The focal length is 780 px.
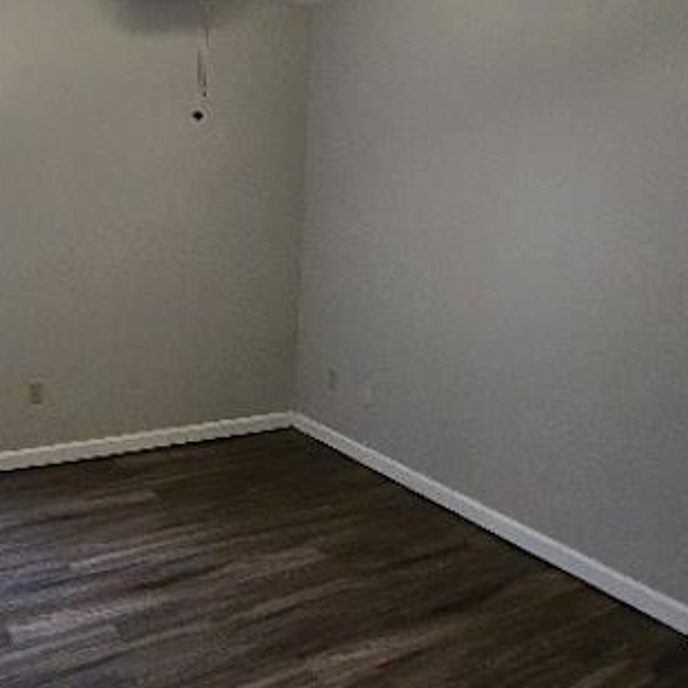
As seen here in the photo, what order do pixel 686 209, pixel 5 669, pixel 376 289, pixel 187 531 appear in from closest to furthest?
pixel 5 669 < pixel 686 209 < pixel 187 531 < pixel 376 289

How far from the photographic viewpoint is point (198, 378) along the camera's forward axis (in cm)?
435

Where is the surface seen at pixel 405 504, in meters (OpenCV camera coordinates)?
(0.26, 0.73, 3.86)

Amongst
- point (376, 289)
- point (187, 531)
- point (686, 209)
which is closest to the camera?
point (686, 209)

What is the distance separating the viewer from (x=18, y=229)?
358 cm

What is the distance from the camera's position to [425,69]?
3715mm

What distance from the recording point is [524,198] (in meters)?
3.36

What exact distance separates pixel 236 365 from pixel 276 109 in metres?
1.47

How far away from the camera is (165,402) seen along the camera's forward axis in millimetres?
4253

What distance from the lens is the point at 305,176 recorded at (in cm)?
450

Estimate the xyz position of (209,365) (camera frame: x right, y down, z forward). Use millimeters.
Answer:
(-764, 105, 4375)

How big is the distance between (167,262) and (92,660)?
2.15m

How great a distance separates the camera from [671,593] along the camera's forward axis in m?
3.04

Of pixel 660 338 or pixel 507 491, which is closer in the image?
pixel 660 338

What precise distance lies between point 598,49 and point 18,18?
2.54 metres

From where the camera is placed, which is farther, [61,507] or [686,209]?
[61,507]

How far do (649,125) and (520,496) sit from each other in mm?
1597

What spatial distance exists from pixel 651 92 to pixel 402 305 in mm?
1564

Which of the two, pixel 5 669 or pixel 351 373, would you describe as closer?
pixel 5 669

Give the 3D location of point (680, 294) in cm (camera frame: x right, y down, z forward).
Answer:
(115, -19, 287)

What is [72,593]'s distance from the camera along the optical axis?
2813mm

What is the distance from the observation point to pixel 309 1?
4187 millimetres

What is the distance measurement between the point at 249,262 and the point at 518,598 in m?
2.21
